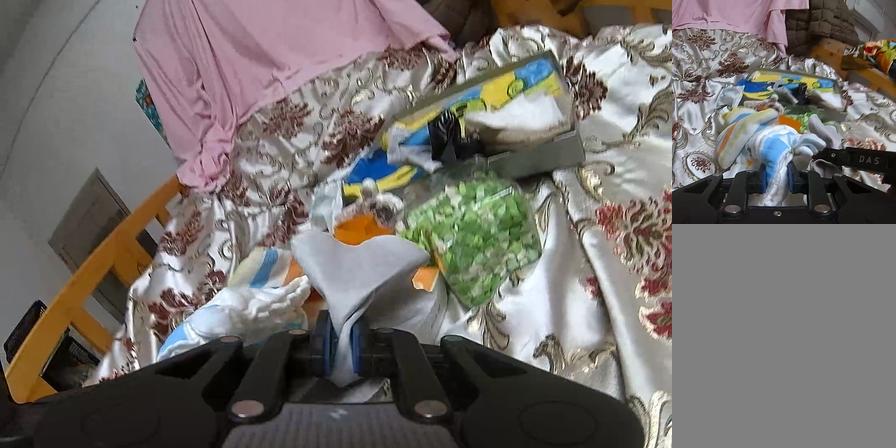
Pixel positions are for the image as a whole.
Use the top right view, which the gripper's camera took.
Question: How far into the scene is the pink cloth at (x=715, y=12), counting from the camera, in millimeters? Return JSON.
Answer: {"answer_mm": 818}

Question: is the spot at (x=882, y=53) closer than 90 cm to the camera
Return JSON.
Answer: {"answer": true}

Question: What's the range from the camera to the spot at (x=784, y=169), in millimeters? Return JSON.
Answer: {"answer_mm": 115}

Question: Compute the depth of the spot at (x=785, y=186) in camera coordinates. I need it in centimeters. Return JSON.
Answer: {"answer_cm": 10.8}

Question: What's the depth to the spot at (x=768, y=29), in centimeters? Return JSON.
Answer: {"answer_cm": 87.7}

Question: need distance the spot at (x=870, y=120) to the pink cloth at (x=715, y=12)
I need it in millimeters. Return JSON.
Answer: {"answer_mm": 1113}

